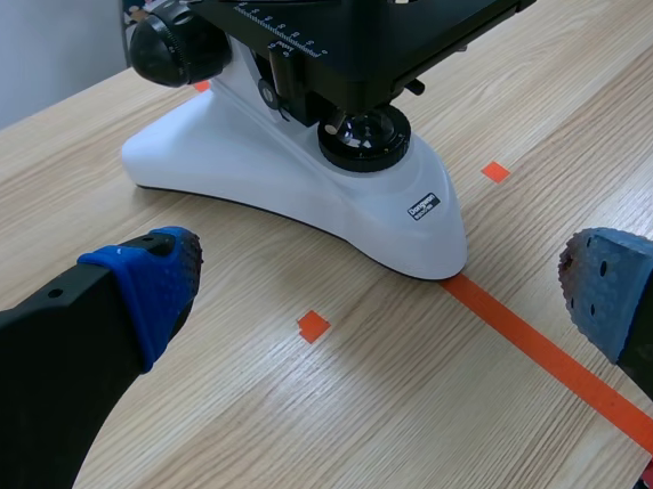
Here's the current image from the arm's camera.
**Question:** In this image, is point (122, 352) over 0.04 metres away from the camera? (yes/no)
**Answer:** yes

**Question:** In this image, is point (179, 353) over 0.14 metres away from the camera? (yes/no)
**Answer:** yes

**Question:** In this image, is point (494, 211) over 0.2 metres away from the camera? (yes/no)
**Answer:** yes

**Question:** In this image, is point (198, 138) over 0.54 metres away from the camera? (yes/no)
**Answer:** no

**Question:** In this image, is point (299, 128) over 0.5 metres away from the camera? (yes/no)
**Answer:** no

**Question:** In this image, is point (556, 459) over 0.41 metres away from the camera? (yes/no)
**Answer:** no

